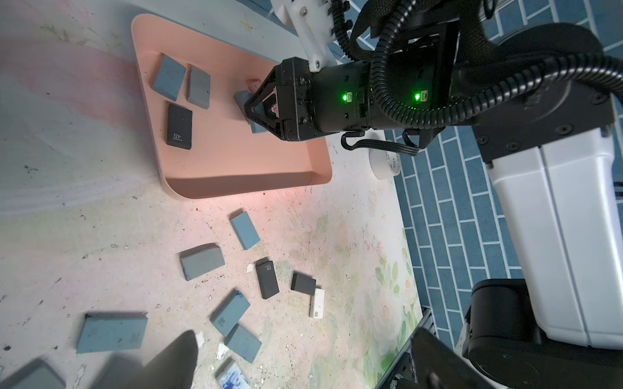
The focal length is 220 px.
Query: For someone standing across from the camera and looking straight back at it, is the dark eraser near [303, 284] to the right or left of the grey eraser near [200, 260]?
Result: left
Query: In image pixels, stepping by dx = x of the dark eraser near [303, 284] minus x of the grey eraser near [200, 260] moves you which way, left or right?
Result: right
